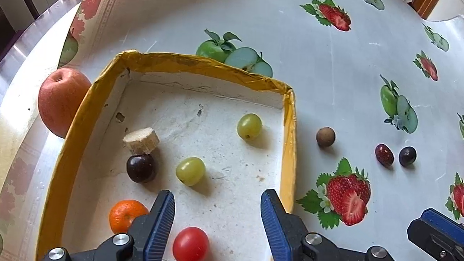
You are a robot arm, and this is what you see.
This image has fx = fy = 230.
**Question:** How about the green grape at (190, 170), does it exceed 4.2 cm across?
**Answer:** Nope.

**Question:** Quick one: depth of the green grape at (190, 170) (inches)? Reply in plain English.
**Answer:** The green grape at (190, 170) sits 7.6 in from the camera.

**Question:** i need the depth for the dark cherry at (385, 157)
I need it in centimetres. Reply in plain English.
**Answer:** Along the camera's viewing axis, the dark cherry at (385, 157) is 21.6 cm out.

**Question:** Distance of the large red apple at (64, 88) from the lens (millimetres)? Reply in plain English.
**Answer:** From the viewpoint of this photo, the large red apple at (64, 88) is 177 mm away.

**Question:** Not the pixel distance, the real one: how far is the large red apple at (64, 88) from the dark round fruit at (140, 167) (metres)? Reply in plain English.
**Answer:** The direct distance between the large red apple at (64, 88) and the dark round fruit at (140, 167) works out to 0.106 m.

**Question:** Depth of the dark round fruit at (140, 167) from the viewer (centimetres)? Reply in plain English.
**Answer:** The distance between the lens and the dark round fruit at (140, 167) is 18.9 cm.

